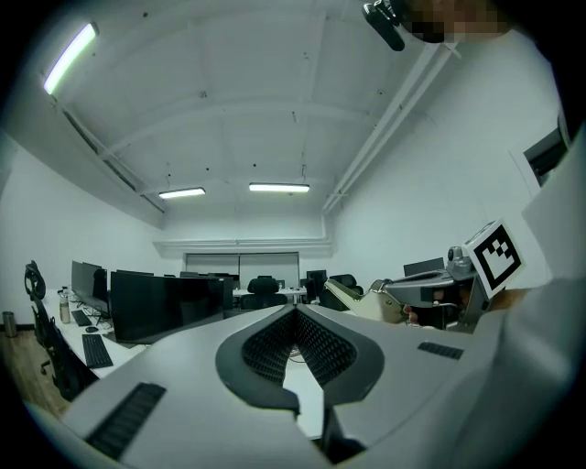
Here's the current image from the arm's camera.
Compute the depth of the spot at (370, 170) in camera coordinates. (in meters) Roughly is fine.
About 2.30 meters from the camera.
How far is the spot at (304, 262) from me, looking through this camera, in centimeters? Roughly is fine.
399 centimeters from the camera.
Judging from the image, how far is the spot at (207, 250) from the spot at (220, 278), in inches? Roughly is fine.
Straight line: 147 inches.
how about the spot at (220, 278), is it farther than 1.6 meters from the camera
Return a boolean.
False
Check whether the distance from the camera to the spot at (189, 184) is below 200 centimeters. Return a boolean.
False
